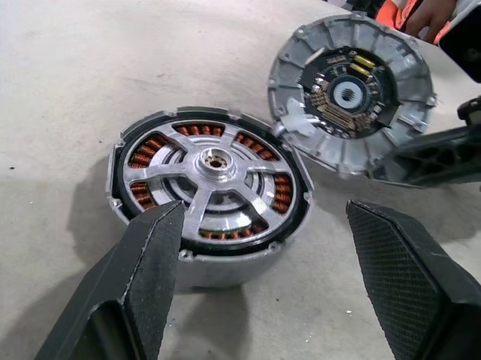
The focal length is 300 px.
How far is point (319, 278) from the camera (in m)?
0.13
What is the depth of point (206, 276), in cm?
11.2
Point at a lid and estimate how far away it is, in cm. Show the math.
Position in the image: (351, 95)
Endpoints: (276, 56), (425, 131)
Apparent size = √((425 − 276)² + (131 − 56)²) = 167 px
Actual size ≈ 8.3 cm
Depth = focal length × actual size / apparent size = 300 × 8.3 / 167 = 14.9 cm
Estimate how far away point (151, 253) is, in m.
0.07
